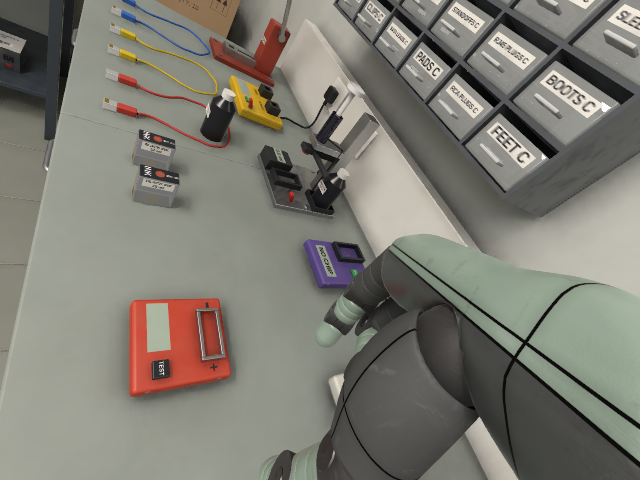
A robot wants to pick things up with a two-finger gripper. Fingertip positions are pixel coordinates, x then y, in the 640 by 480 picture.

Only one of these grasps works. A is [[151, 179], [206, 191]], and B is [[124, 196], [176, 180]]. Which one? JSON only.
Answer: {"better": "B", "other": "finger_hits_object"}

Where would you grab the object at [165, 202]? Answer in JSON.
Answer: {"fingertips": [[121, 185], [184, 196]]}

